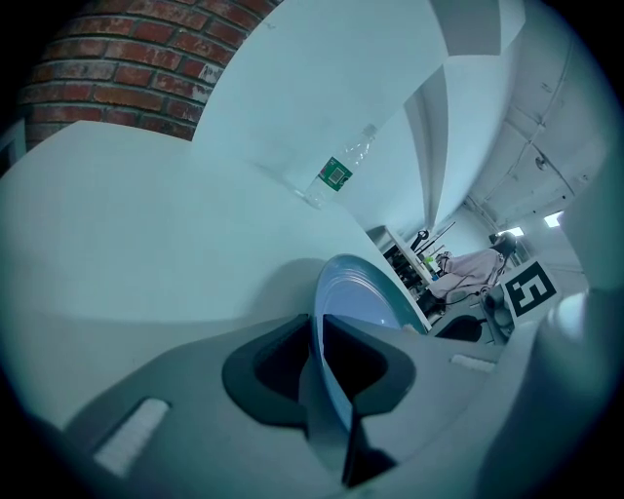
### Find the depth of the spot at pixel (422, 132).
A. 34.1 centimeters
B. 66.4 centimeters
B.

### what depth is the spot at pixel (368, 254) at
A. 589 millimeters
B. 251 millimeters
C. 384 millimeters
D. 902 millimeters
C.

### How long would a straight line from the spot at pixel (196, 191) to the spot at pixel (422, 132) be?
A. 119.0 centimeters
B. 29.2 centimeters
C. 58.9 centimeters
A.

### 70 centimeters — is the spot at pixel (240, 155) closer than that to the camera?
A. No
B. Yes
B.

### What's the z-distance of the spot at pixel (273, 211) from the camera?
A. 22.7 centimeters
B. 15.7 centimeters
A.

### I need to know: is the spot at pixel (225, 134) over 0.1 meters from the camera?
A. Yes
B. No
A.

